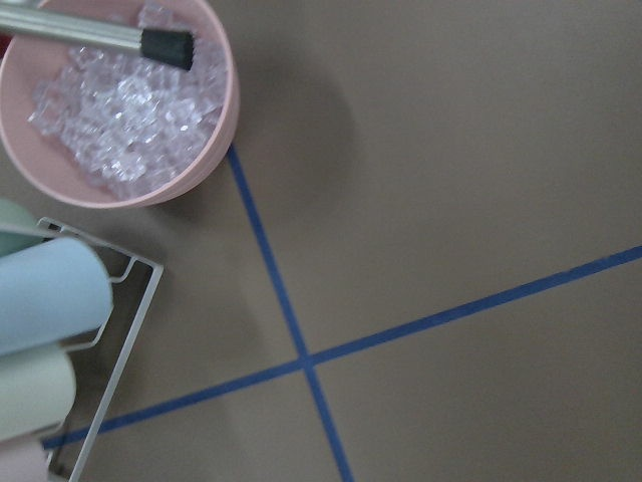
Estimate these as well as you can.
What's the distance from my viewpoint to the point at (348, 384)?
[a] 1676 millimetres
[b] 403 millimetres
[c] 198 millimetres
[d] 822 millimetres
b
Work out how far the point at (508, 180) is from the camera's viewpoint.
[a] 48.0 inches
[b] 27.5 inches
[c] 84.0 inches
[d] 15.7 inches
d
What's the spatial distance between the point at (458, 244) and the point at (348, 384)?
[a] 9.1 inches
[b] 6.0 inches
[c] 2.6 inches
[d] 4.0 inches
b
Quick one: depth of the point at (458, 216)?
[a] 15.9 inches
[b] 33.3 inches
a
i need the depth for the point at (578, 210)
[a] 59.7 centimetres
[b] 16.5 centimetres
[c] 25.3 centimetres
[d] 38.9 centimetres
d
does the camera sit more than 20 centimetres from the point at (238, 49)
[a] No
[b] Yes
b
